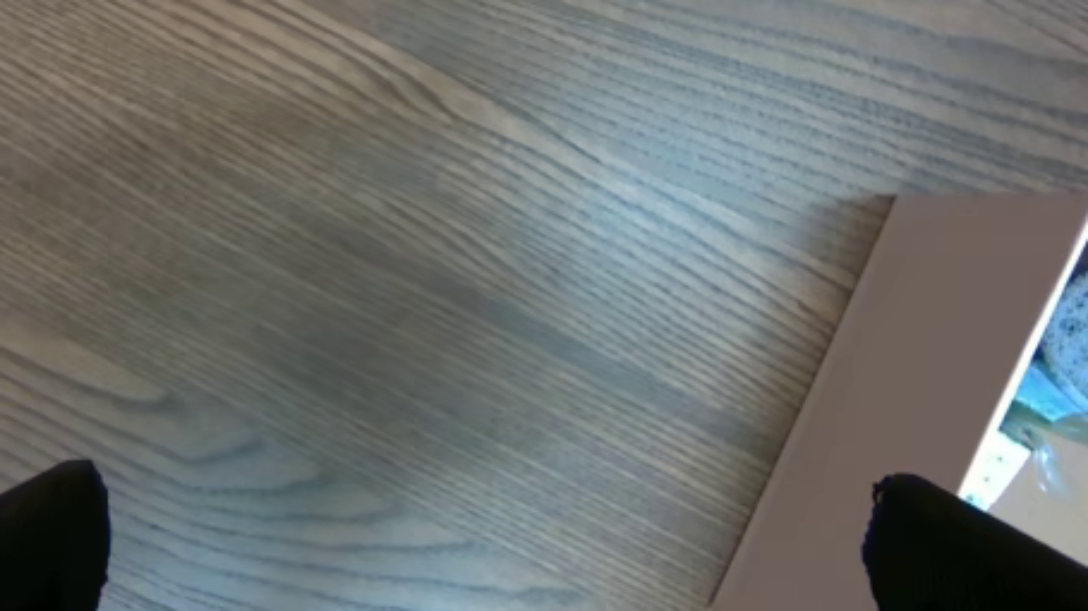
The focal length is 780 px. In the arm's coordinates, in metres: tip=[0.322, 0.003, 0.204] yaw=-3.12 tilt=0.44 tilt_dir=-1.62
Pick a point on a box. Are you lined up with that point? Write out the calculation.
Box: pixel (978, 257)
Going straight down, the gripper lands at: (475, 305)
Offset right in the image ~ 0.160 m
Offset up in the image ~ 0.023 m
Image right, in the arm's axes = (cos(yaw), sin(yaw)) = (cos(-3.12), sin(-3.12)) = (-1.000, -0.022)
Image up, in the arm's axes = (-sin(yaw), cos(yaw)) = (0.022, -1.000)
Move = offset right * image right + offset up * image up = 0.160 * (-1.000, -0.022) + 0.023 * (0.022, -1.000) = (-0.159, -0.027) m
Target = tip + move = (0.322, 0.003) + (-0.159, -0.027) = (0.163, -0.024) m
Distance to move = sqrt((-0.159)**2 + (-0.027)**2) = 0.161 m
Lined up (within 0.02 m)? 0.161 >= 0.02, so no
